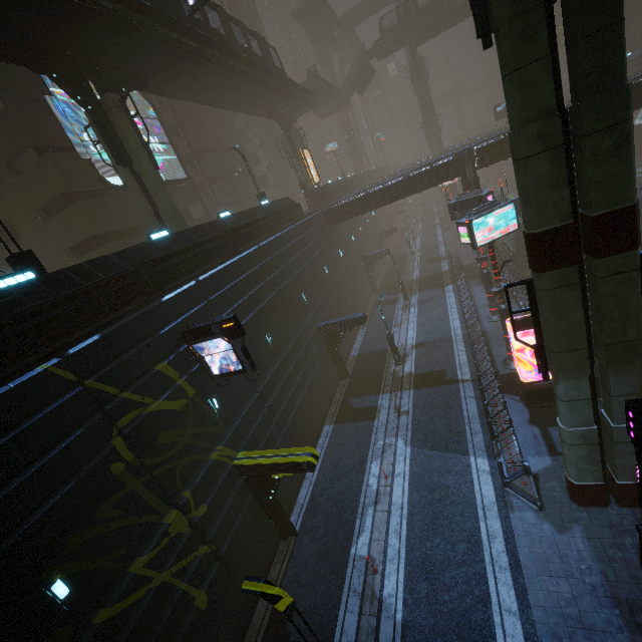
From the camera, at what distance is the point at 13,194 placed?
71.8 ft

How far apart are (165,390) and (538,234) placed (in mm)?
12351

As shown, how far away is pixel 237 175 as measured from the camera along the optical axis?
41094mm

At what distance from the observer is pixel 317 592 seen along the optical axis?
1226cm

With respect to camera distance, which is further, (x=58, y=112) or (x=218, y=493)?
(x=58, y=112)

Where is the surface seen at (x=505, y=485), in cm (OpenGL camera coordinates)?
(743, -662, -1295)

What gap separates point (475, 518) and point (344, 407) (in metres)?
10.5

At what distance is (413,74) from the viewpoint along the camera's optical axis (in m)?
55.1

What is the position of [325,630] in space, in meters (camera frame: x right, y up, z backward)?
(0.16, -10.69, -11.09)

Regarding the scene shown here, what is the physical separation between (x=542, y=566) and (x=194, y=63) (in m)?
30.0

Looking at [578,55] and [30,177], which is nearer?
[578,55]

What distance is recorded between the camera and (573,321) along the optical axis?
8.72 meters

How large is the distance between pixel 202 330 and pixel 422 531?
11599mm

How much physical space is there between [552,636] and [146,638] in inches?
443

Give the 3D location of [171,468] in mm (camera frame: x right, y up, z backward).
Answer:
(-5092, -5023, -10898)

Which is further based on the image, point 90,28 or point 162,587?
point 90,28

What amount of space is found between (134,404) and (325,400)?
14.1 meters

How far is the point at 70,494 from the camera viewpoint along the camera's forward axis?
8094 millimetres

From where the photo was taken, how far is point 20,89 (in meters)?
19.8

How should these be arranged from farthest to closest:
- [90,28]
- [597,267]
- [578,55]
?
[90,28] → [597,267] → [578,55]

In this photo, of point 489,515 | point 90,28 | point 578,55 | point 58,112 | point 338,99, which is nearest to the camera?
point 578,55

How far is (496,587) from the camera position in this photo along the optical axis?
1035 centimetres

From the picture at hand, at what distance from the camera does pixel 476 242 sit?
15.9m
